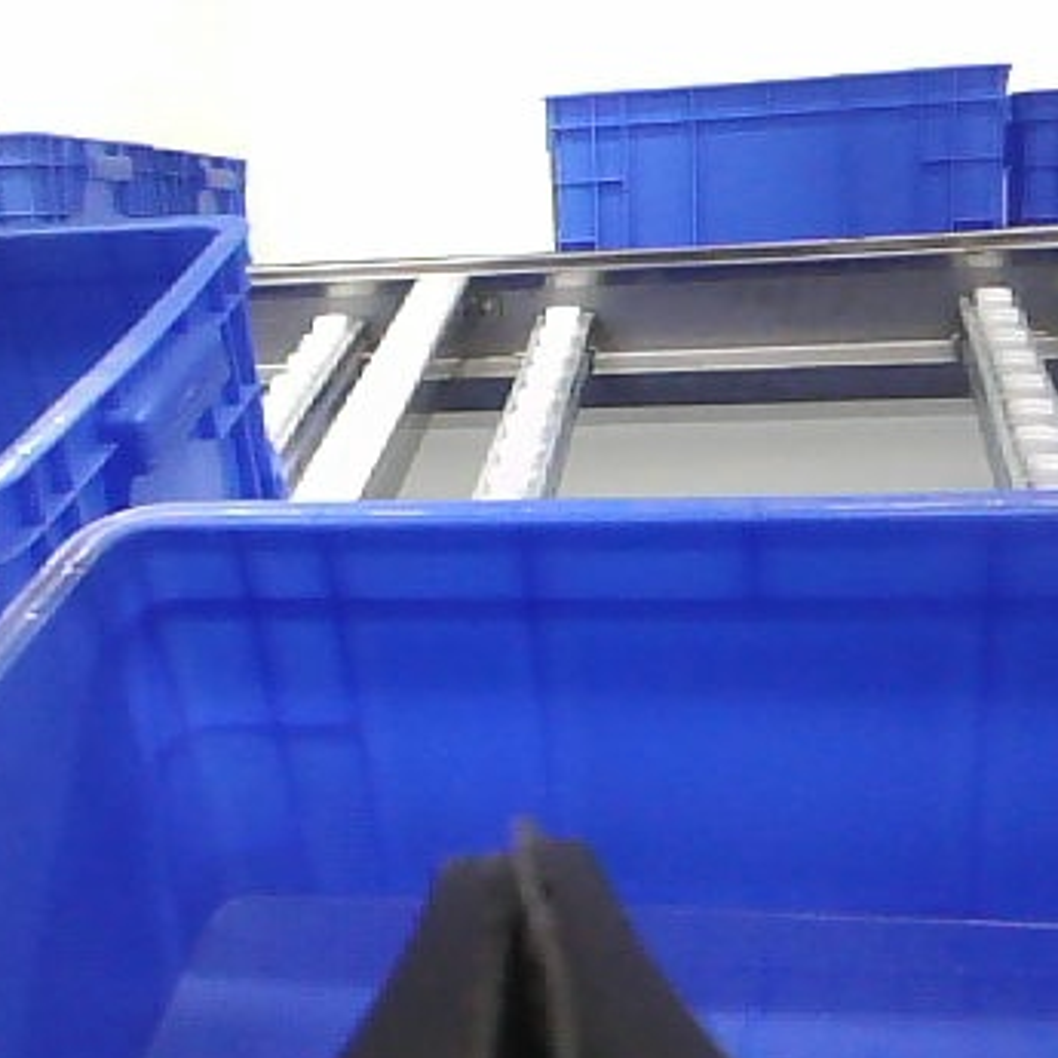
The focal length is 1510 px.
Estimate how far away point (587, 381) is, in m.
1.129
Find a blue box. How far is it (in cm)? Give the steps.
Position in the image: (847, 154)
Endpoints: (556, 171), (1003, 146)
Size in pixels = √((1003 - 556)² + (171 - 146)²) = 448 px
Actual size ≈ 41.8 cm
Distance from the camera = focal length · actual size / size in pixels = 1510 · 41.8 / 448 = 140.9 cm
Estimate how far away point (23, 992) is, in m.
0.422
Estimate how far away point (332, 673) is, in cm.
50.2
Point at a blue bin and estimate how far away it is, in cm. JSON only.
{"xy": [1038, 832], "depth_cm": 49.0}
